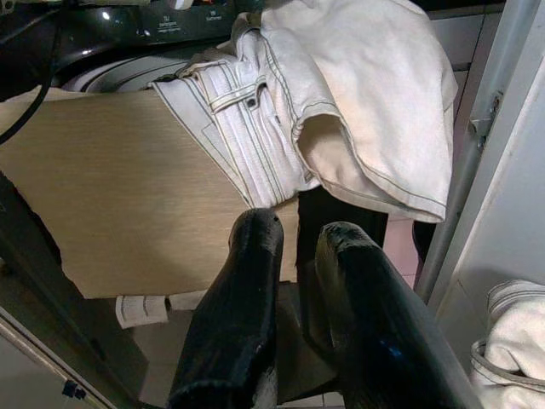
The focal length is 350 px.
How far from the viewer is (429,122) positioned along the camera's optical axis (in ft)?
1.035

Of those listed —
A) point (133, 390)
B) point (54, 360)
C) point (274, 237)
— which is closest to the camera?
point (274, 237)

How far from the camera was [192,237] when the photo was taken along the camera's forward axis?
0.439 m

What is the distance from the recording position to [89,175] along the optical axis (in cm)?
39.0

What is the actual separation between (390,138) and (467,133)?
0.103m

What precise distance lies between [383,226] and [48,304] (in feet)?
1.752

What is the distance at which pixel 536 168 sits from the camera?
288 millimetres

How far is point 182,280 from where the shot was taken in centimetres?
48.6

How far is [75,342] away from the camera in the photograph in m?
0.630

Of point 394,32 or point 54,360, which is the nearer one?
point 394,32

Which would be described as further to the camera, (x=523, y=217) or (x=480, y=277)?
(x=480, y=277)

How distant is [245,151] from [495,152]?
23.8 cm

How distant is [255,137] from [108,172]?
179 millimetres

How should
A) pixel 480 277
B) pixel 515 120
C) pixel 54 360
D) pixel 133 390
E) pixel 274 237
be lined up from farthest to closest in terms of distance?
pixel 133 390 > pixel 54 360 > pixel 480 277 > pixel 515 120 > pixel 274 237

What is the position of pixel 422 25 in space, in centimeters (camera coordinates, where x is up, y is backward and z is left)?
(16.9, -33.0, -14.8)

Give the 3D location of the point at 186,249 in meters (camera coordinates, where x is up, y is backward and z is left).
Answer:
(-0.064, -0.452, 0.111)

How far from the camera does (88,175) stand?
39.0 centimetres

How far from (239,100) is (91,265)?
31.9 cm

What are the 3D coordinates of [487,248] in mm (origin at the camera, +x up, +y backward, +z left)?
(-51, -361, -231)

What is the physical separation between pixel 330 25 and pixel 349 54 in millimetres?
47

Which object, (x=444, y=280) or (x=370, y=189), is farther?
(x=444, y=280)

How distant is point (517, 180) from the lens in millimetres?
310

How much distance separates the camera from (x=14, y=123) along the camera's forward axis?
1.170 ft
